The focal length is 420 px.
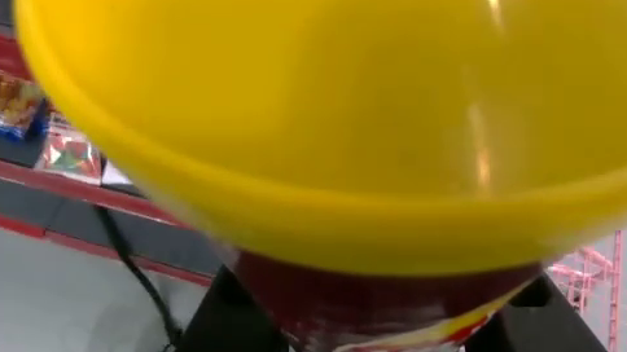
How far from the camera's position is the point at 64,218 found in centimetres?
120.0

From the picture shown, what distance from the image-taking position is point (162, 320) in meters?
1.148

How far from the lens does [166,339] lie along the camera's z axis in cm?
112.8

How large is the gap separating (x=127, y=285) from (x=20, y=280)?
12.01 inches

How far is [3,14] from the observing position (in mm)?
399

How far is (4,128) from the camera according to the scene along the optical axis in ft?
2.696

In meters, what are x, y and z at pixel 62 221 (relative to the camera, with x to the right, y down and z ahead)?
(-0.683, 0.127, 1.195)

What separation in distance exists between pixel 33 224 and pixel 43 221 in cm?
2.8

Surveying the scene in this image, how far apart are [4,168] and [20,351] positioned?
0.586 metres

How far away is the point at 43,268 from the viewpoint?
1220 mm

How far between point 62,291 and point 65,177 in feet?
1.810

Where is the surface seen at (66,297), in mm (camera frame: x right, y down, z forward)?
(-671, 332, 1182)

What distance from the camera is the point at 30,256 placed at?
1236mm

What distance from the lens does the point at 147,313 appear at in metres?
1.157

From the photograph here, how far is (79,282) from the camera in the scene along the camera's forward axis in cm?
119.6

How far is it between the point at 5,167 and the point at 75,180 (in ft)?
0.496

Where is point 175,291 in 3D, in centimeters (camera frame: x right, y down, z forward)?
(-37.3, 31.7, 116.8)
